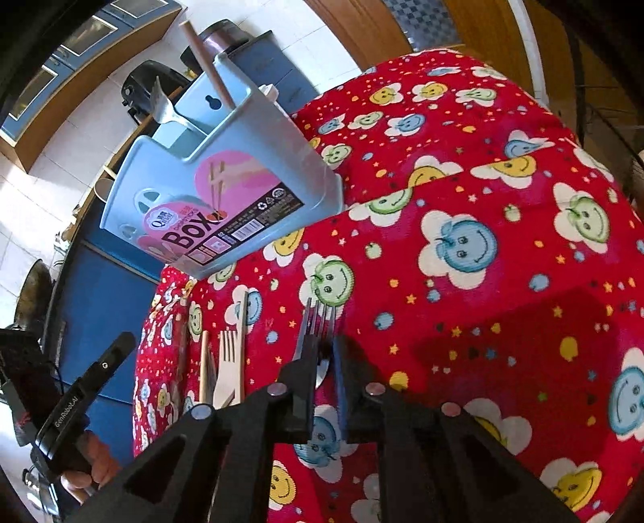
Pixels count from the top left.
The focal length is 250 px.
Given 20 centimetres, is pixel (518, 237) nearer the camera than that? Yes
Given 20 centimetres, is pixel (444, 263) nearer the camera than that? Yes
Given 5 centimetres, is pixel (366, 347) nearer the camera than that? No
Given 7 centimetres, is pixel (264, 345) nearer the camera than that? No
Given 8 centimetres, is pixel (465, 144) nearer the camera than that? No
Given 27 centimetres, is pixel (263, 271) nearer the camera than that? Yes
